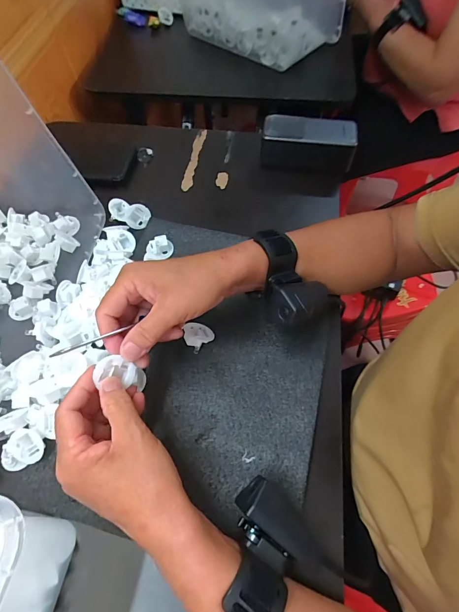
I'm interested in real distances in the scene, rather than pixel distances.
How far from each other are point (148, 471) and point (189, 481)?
91 millimetres

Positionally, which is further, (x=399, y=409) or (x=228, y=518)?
(x=399, y=409)

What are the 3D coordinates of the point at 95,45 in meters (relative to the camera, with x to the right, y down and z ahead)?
(-0.362, -0.706, 0.899)

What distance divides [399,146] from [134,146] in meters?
0.73

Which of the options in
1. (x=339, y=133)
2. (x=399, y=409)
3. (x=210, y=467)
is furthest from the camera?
(x=339, y=133)

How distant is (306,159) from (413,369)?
1.052 ft

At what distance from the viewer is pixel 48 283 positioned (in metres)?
0.40

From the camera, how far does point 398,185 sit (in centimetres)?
142.2

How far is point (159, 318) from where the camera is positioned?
262 millimetres

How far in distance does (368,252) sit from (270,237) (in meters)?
0.12

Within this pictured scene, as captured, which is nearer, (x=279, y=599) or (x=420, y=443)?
(x=279, y=599)

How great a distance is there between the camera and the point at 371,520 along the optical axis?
362 millimetres

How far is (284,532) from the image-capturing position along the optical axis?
0.24m

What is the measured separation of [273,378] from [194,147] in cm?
38.5

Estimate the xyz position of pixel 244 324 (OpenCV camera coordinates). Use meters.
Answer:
(0.016, 0.021, 0.371)

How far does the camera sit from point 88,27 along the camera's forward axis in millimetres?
842

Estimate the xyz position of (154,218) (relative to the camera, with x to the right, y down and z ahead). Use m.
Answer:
(-0.099, -0.115, 0.437)

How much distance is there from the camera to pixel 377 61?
75.7 centimetres

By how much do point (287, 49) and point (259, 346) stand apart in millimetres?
584

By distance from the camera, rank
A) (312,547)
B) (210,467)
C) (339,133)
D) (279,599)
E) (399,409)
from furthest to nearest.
(339,133) → (399,409) → (210,467) → (312,547) → (279,599)

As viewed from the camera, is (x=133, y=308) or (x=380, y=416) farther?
(x=380, y=416)

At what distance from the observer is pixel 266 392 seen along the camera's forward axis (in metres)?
0.33

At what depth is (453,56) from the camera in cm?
65.1
